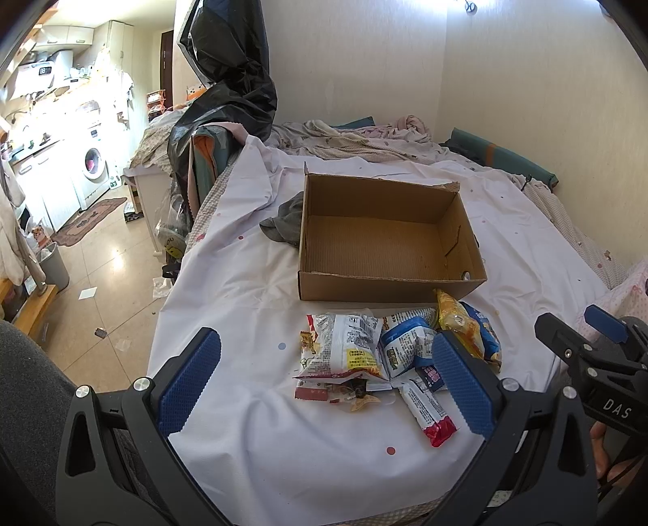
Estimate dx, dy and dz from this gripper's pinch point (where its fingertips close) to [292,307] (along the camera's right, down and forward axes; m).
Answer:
(-0.049, 0.036, 0.230)

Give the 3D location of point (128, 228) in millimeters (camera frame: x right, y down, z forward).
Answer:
(-1387, -220, 1340)

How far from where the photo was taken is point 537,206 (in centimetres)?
65.7

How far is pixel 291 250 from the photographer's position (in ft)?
1.528

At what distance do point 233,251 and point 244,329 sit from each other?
0.185 m

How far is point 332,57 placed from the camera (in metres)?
1.336

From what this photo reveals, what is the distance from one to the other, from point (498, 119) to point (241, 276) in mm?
1728

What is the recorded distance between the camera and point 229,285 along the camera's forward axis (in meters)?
0.387

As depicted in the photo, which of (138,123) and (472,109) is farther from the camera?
(138,123)

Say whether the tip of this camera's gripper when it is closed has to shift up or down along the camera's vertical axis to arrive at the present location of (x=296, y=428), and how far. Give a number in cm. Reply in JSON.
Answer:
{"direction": "down", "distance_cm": 13.2}

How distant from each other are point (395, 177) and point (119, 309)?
1.323 m

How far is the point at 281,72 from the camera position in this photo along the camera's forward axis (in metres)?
1.355

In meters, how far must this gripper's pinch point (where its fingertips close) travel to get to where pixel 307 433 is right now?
0.154

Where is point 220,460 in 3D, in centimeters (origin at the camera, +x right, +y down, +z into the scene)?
(-9.4, 18.1, 15.4)

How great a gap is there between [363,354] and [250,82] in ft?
3.781

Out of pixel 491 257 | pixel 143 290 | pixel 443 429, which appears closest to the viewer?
pixel 443 429

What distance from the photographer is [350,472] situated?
170 millimetres

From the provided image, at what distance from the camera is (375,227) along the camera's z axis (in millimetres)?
469

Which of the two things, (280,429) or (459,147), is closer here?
(280,429)

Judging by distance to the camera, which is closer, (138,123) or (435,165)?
(435,165)

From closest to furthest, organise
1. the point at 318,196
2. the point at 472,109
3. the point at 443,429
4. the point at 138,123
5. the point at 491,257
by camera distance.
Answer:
the point at 443,429
the point at 318,196
the point at 491,257
the point at 472,109
the point at 138,123

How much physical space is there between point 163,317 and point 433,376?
1.285ft

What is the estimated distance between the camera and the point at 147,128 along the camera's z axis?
69.1cm

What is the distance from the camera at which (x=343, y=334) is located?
0.839ft

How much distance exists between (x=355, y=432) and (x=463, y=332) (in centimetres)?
16.2

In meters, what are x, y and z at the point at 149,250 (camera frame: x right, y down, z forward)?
(-1.004, -0.052, 1.168)

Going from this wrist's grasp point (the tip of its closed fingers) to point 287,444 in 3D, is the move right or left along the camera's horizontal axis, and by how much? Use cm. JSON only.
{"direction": "left", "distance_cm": 3.6}
